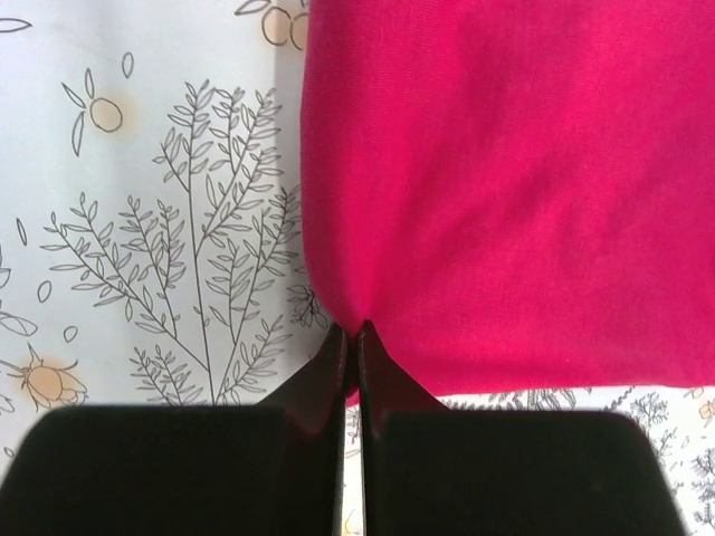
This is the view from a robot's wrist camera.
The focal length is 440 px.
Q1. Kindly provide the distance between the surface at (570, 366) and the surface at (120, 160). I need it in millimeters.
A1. 167

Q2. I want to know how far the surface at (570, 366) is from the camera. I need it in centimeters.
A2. 16.5

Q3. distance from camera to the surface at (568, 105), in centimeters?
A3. 13.0

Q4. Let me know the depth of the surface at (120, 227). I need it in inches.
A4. 5.1

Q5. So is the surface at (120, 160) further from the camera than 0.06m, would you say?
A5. yes

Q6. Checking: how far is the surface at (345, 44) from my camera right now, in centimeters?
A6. 11.3

